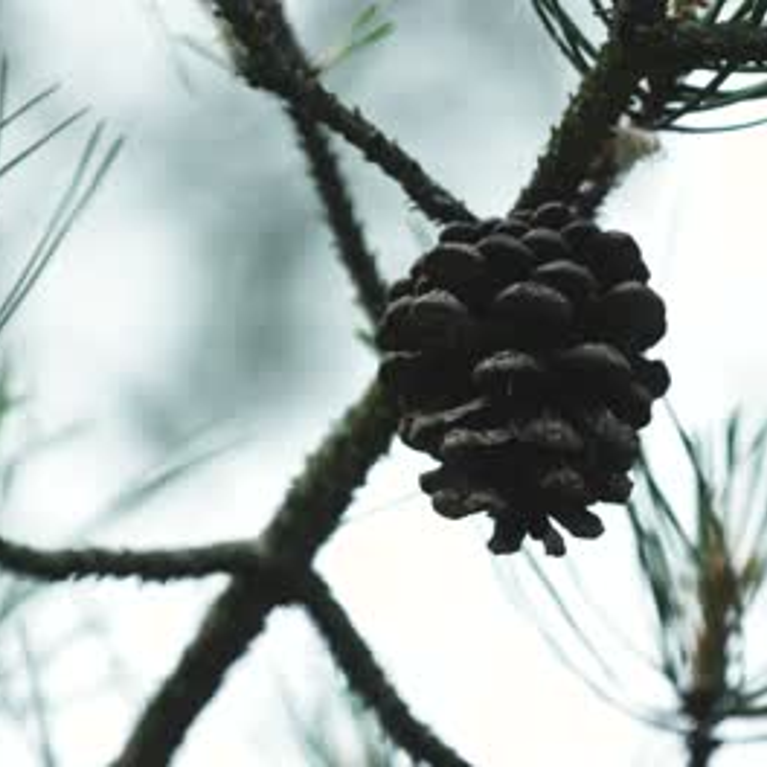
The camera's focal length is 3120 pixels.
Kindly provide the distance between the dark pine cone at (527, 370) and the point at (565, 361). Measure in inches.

0.3 inches

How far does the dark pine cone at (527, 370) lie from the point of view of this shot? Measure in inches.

18.9 inches

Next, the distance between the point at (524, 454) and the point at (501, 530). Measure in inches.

0.5 inches

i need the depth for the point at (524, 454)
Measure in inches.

18.9 inches

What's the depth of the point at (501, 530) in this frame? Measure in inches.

18.9 inches

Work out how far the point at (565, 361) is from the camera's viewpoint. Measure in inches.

19.0 inches

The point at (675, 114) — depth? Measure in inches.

20.6 inches

